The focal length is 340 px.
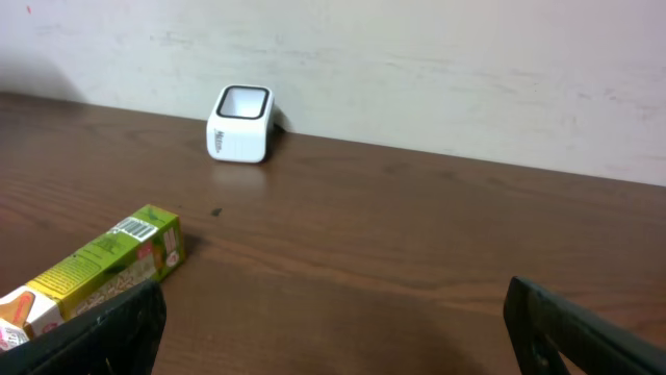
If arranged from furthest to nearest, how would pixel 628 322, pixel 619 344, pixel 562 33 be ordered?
pixel 562 33, pixel 628 322, pixel 619 344

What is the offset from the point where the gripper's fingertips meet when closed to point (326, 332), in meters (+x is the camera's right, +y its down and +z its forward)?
(-0.003, 0.084, 0.178)

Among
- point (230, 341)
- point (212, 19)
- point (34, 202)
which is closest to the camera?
point (230, 341)

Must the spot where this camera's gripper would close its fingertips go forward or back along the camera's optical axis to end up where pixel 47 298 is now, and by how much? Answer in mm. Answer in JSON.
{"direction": "forward", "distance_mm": 118}

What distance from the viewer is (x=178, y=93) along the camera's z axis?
0.632m

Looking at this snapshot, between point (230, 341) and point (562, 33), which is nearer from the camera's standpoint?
point (230, 341)

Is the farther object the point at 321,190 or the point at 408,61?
the point at 408,61

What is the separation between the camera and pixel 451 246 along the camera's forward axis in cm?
37.8

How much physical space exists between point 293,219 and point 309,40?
0.310 meters

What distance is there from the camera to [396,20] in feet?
1.660

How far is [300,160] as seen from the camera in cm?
52.8

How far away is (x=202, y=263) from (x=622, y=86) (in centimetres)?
61.9

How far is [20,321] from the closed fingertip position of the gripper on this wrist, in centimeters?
21.4

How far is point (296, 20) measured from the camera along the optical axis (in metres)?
0.533

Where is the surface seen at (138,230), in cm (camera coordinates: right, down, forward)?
(-15.6, 3.6, 27.4)

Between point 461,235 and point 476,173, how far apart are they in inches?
7.05

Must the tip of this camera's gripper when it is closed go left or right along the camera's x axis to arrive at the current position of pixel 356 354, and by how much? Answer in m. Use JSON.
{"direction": "right", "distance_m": 0.020}

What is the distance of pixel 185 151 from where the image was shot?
1.733 feet

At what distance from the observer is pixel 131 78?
637 mm

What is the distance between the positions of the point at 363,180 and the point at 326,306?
231 mm

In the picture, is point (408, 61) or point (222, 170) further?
point (408, 61)

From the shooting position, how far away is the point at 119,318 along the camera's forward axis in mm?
73

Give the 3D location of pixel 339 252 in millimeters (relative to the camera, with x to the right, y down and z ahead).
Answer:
(10, 70, 356)

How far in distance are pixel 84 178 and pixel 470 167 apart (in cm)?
56.6

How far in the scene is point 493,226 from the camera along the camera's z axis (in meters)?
0.415

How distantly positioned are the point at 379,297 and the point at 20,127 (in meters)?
0.650

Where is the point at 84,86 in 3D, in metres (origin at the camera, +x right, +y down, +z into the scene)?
(-0.489, -0.198, 0.667)
